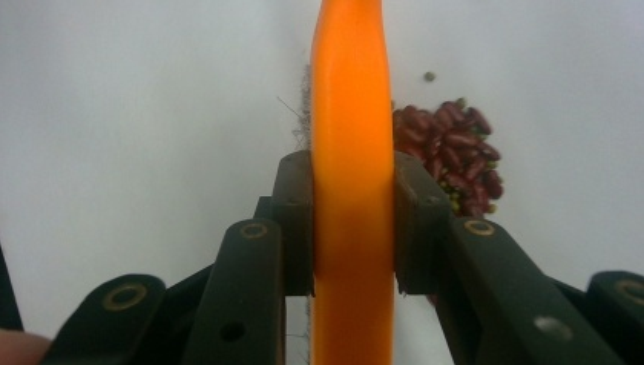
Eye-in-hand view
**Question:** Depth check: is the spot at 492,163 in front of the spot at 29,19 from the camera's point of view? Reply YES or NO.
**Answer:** YES.

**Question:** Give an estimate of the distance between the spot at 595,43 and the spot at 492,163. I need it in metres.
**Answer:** 0.082 meters.

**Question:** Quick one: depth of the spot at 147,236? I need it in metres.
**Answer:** 0.187 meters.

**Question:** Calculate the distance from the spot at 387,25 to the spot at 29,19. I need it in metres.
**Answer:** 0.224 meters.

